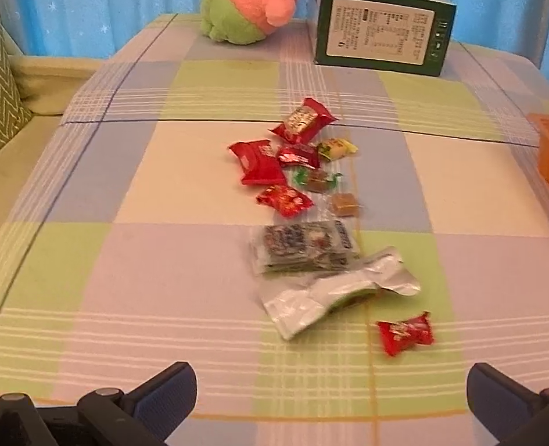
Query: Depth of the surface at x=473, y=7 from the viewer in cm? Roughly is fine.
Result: 84
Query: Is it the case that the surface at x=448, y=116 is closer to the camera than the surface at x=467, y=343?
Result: No.
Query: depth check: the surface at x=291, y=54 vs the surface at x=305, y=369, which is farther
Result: surface at x=291, y=54
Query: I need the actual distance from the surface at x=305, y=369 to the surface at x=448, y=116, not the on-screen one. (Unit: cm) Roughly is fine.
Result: 42
